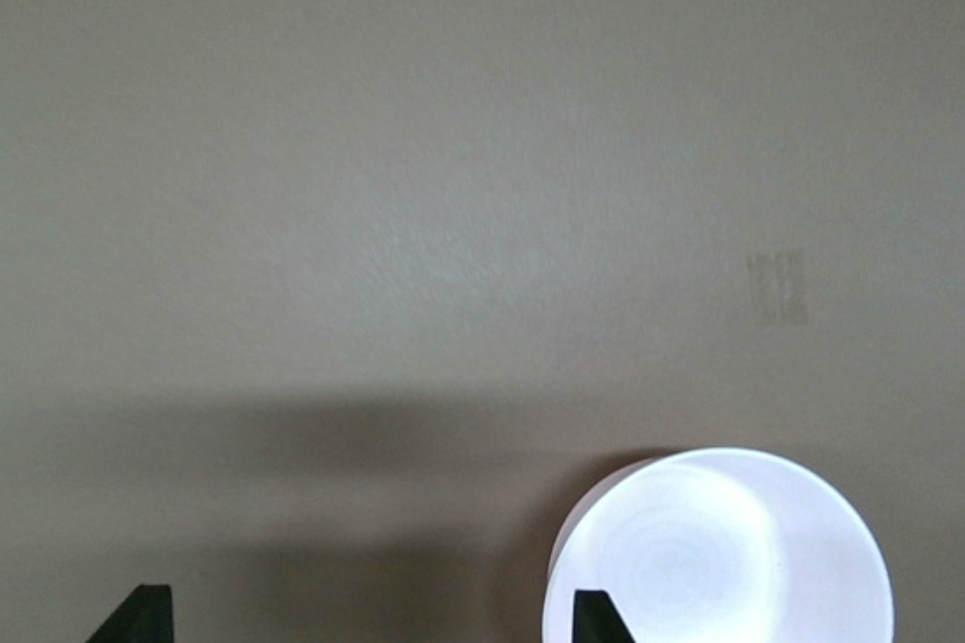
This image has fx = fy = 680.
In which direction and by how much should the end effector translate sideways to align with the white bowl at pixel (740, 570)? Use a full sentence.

Compared with the fingertips, the white bowl at pixel (740, 570) sits off to the side by 138 mm right.

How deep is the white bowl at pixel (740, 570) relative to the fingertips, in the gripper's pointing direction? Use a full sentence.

Looking down the gripper's axis, the fingertips are behind the white bowl at pixel (740, 570) by 101 mm.

